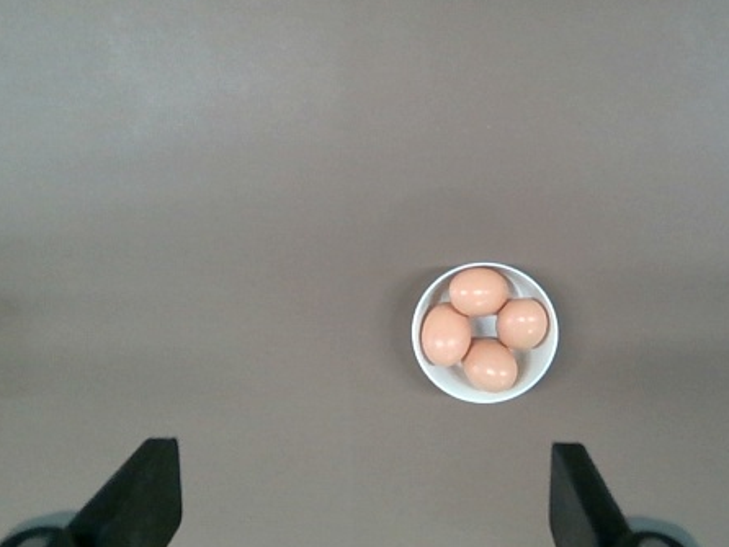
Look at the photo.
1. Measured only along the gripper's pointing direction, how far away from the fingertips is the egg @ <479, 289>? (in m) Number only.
0.348
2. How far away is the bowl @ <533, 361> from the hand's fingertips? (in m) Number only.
0.385
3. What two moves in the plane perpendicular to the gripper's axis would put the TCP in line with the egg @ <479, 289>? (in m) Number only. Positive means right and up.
[+0.069, -0.032]
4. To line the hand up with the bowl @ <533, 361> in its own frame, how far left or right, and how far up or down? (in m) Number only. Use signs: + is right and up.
[+0.115, -0.095]
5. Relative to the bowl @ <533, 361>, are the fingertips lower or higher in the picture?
lower
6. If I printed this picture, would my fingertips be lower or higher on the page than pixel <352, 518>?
higher
